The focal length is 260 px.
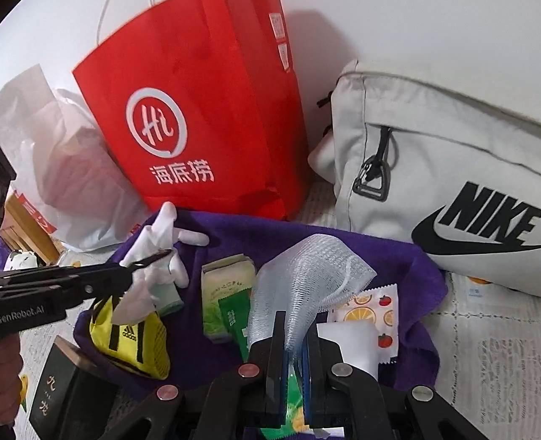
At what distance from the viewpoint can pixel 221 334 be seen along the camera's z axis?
0.200m

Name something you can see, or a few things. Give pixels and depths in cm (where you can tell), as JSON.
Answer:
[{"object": "pale blue mesh cloth", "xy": [310, 274]}, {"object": "fruit-print sachet", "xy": [374, 312], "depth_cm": 18.1}, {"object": "red Haidilao paper bag", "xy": [205, 113], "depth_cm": 21.6}, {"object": "purple cloth", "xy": [222, 236], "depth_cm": 29.6}, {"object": "white glove", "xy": [150, 248]}, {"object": "white plastic bag", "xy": [53, 164]}]

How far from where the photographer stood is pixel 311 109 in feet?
1.031

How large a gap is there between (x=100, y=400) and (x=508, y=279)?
41.8 centimetres

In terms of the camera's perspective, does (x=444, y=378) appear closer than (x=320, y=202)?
Yes

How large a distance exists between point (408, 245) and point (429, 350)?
9.5 cm

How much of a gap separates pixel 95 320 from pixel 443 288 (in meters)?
0.348

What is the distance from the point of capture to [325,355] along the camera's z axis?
0.260 feet

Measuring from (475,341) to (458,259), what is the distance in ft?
0.251

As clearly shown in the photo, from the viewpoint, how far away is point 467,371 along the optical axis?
0.450 ft

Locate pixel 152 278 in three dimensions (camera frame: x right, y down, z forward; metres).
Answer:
(-0.123, 0.056, 0.243)

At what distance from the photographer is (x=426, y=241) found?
193mm

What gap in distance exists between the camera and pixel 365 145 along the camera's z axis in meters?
0.213

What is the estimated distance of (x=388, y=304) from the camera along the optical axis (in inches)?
6.92

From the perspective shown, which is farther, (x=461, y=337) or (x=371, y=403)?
(x=461, y=337)

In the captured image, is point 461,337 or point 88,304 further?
point 88,304

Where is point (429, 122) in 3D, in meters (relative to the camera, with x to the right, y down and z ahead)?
(0.121, -0.081, 0.166)

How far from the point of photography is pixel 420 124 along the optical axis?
0.559 feet
